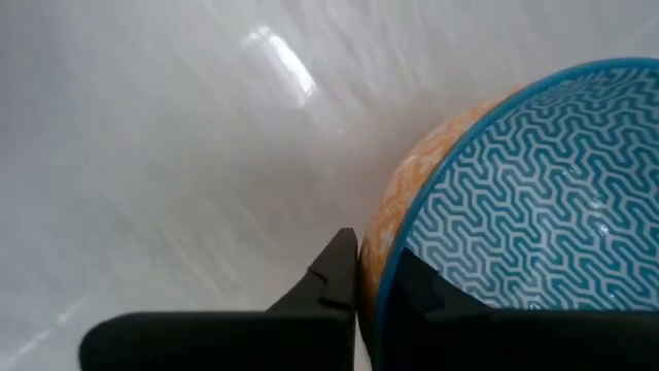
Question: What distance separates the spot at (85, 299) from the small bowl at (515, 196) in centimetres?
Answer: 16.3 centimetres

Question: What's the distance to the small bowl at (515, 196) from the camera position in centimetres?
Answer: 13.1 centimetres

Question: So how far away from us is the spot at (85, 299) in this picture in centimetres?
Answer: 11.5 centimetres

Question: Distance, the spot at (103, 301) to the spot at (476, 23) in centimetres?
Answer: 17.6 centimetres

